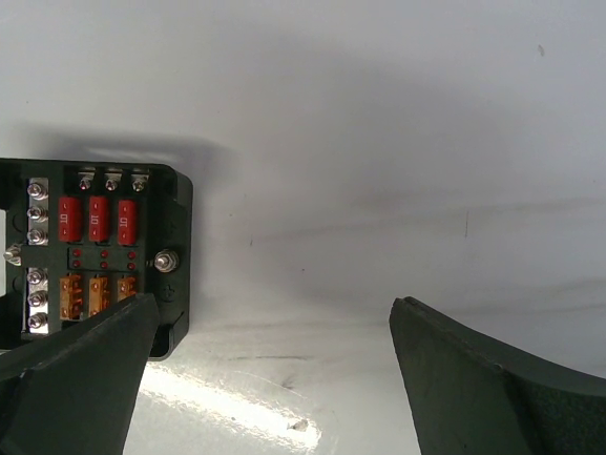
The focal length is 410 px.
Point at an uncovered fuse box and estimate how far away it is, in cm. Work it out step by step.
Pixel: (97, 231)
Edges: (3, 255), (189, 262)
Span in the image = √((189 − 3)² + (262 − 255)²) = 186 px
True span ≈ 8.2 cm
Depth = focal length × true span / span in the image = 410 × 8.2 / 186 = 18.1 cm
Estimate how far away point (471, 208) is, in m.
0.204
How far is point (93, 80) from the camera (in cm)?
20.3
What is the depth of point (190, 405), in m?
0.214
